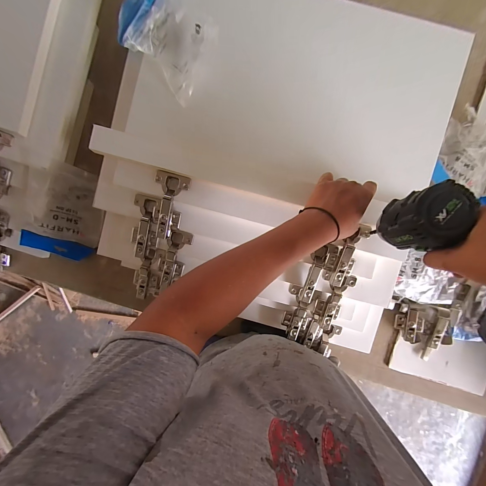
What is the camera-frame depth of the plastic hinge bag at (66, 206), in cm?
48.6
